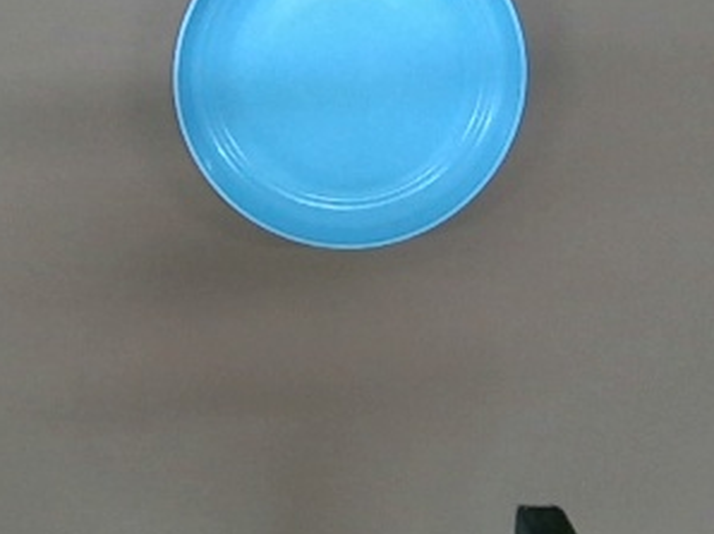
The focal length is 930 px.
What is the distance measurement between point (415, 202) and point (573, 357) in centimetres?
15.8

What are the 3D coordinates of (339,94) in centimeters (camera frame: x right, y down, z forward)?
(-1.1, -10.1, 53.6)

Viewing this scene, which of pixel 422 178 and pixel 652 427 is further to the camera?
pixel 652 427

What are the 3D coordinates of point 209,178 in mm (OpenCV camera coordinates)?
(-85, -51, 526)

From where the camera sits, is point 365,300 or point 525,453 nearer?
point 365,300

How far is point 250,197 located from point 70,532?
28.1 centimetres

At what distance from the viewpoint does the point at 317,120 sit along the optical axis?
54.1cm

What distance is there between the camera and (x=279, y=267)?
580 mm

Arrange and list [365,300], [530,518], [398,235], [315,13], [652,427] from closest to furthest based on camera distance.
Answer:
[530,518] → [315,13] → [398,235] → [365,300] → [652,427]

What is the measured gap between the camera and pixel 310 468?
640mm

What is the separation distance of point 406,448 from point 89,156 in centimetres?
28.4

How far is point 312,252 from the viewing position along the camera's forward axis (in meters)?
0.578

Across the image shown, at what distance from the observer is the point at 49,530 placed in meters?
0.646

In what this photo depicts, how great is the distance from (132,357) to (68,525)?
0.139 metres

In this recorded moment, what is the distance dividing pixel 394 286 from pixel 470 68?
14.5cm

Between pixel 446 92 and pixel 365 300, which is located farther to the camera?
pixel 365 300

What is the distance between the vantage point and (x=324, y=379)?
2.015 feet

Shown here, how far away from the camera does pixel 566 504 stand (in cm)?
66.8

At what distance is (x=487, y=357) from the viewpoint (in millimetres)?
617

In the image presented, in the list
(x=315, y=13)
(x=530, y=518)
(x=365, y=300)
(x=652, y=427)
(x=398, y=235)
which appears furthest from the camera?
(x=652, y=427)

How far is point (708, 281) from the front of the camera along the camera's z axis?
0.607 metres

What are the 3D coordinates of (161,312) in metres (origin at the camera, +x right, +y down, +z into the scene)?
(-0.124, 0.028, 0.586)

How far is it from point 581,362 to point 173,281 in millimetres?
269
